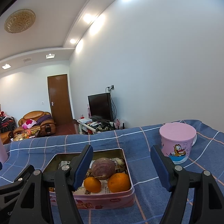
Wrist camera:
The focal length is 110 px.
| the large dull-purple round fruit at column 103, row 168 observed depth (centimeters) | 18.1 |
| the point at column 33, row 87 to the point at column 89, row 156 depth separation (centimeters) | 318.5 |
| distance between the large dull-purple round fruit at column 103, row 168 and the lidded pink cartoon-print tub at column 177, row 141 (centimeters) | 17.0 |
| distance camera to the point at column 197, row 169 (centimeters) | 16.5 |
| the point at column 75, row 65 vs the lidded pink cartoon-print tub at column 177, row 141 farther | point at column 75, row 65 |
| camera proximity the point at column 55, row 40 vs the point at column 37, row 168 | point at column 37, row 168 |
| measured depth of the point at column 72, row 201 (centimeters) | 4.2 |
